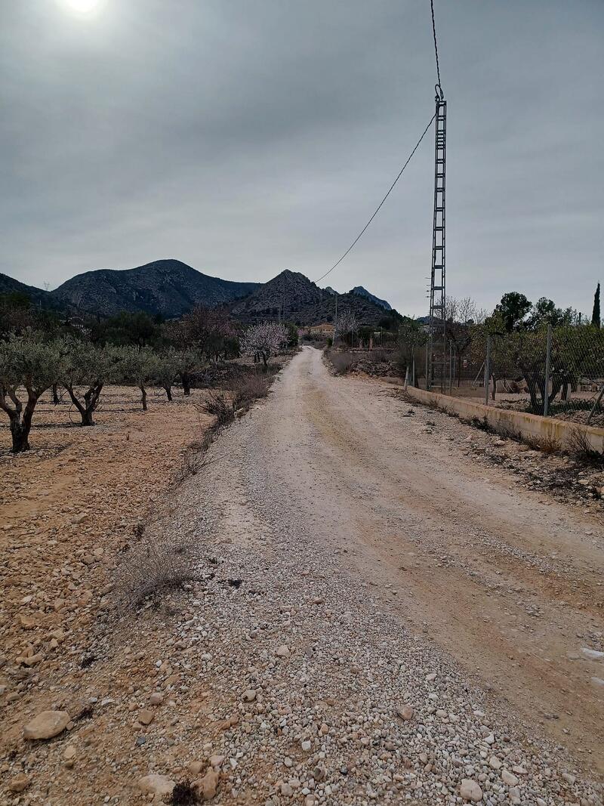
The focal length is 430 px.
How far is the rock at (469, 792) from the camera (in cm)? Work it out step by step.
Endpoints: (470, 779), (470, 802)
Physical size: about 10.5 cm
Size in the image = 802 - 779 = 23 px
Depth = focal length * physical size / size in the image = 430 * 10.5 / 23 = 196.3 cm
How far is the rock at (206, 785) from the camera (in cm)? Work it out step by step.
Endpoints: (208, 770), (208, 801)
Physical size: about 14.5 cm
Size in the image = 801 - 770 = 31 px
Depth = focal length * physical size / size in the image = 430 * 14.5 / 31 = 201.1 cm
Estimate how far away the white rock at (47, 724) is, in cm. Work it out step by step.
Endpoints: (23, 734), (70, 718)
Physical size: about 30.4 cm
Size in the image = sqrt((70 - 23)^2 + (734 - 718)^2) = 50 px
Depth = focal length * physical size / size in the image = 430 * 30.4 / 50 = 261.4 cm
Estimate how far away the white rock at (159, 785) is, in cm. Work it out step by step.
Endpoints: (139, 780), (173, 790)
Physical size: about 17.2 cm
Size in the image = sqrt((173 - 139)^2 + (790 - 780)^2) = 35 px
Depth = focal length * physical size / size in the image = 430 * 17.2 / 35 = 211.3 cm
